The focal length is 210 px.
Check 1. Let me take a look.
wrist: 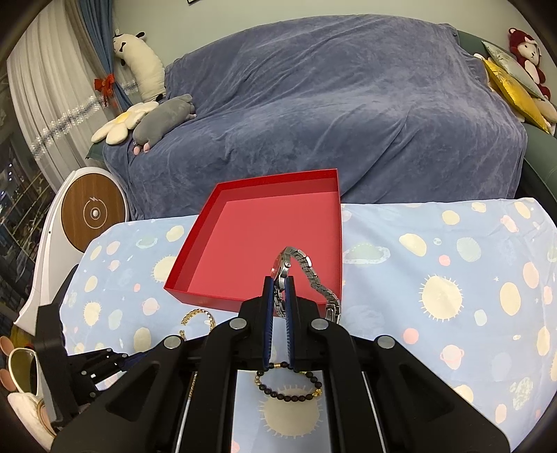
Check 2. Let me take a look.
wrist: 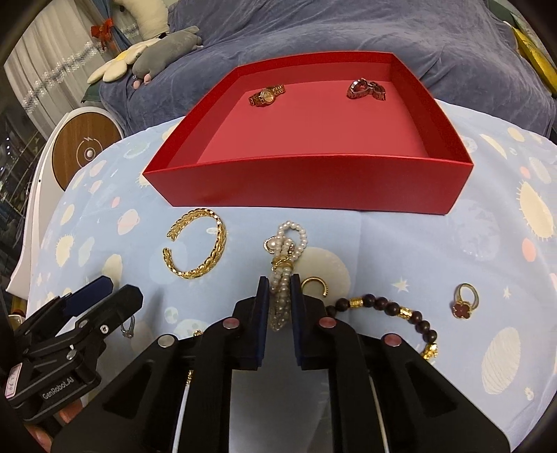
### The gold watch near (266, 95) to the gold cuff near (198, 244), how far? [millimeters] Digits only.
209

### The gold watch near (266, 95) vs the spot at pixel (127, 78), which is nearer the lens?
gold watch near (266, 95)

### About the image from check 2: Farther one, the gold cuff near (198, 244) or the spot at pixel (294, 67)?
spot at pixel (294, 67)

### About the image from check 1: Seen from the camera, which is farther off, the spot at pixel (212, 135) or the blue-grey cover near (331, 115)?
spot at pixel (212, 135)

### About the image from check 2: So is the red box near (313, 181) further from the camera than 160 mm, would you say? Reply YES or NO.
NO.

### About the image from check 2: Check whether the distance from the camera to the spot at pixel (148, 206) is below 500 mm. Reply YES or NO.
YES.

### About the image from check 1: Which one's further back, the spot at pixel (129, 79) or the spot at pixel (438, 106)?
spot at pixel (129, 79)

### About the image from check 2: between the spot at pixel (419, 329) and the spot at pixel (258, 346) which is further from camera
spot at pixel (419, 329)

